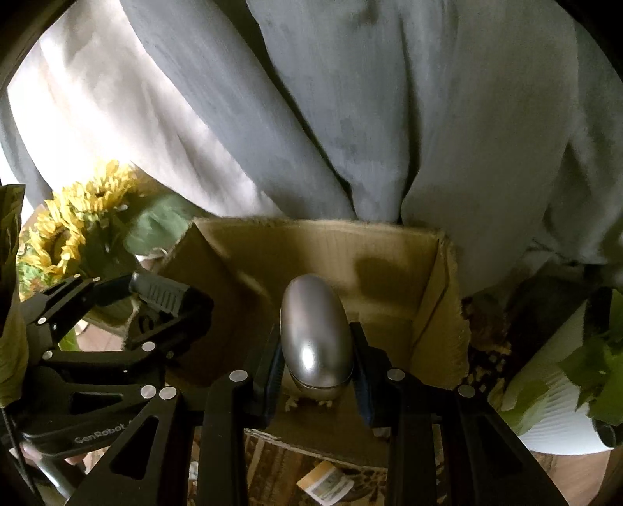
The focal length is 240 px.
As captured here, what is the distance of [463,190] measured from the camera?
11.0 cm

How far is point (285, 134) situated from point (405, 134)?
0.264ft

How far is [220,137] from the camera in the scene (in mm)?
154

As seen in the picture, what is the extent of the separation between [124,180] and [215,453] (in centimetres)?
27.5

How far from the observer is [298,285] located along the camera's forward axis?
10.8 cm

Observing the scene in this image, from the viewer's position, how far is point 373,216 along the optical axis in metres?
0.198

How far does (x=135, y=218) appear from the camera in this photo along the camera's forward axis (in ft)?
0.706

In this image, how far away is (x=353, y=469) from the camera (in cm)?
17.7

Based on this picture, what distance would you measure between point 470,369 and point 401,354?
0.286ft

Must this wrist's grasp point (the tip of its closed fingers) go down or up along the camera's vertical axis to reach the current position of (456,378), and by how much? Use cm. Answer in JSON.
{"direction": "down", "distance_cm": 1.9}

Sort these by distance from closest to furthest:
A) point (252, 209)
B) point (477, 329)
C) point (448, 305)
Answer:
point (448, 305) → point (477, 329) → point (252, 209)

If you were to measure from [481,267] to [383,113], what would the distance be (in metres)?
0.133

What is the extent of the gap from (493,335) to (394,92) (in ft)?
0.882

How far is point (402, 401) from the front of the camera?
61 millimetres

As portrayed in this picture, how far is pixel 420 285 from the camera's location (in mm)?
199

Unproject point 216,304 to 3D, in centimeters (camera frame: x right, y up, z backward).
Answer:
(-11.6, -4.3, -26.3)

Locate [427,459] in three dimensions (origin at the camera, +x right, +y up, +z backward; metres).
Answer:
(0.027, -0.046, -0.039)

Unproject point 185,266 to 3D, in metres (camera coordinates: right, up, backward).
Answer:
(-0.129, 0.001, -0.214)

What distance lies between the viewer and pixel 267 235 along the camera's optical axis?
207mm

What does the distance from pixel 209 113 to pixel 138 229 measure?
161 millimetres

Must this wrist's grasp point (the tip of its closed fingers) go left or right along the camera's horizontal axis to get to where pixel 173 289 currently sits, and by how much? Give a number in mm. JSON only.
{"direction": "left", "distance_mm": 87}

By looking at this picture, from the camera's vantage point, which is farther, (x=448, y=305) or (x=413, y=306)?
(x=413, y=306)

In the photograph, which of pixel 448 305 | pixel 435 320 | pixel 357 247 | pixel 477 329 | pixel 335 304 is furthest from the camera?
pixel 477 329

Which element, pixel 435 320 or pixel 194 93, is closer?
pixel 194 93

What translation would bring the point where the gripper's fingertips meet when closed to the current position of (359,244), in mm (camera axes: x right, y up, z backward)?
(33, 55, -54)

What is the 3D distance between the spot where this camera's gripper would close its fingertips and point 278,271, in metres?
0.131

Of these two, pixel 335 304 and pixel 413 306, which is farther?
pixel 413 306
